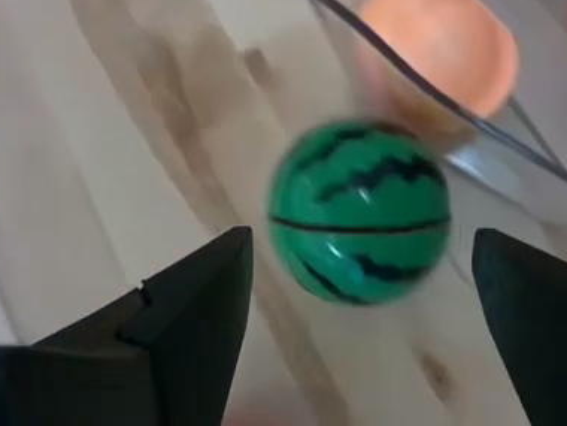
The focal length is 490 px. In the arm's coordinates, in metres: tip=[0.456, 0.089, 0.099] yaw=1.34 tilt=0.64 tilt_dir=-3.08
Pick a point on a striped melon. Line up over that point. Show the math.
Striped melon: at (360, 210)
Going straight down, the gripper lands at: (378, 256)
Offset right in the picture ≈ -0.005 m
Offset up in the picture ≈ 0.012 m
Picture right, in the arm's axes = (cos(yaw), sin(yaw)) = (cos(1.34), sin(1.34)) = (0.229, 0.973)
Picture up, in the arm's axes = (-sin(yaw), cos(yaw)) = (-0.973, 0.229)
Move = offset right · picture right + offset up · picture up = -0.005 · (0.229, 0.973) + 0.012 · (-0.973, 0.229) = (-0.013, -0.002) m
Target = tip + move = (0.456, 0.089) + (-0.013, -0.002) = (0.443, 0.087) m
Distance to move = √((-0.013)² + (-0.002)²) = 0.013 m
Lined up to begin with (within 0.02 m)? 0.013 < 0.02, so yes
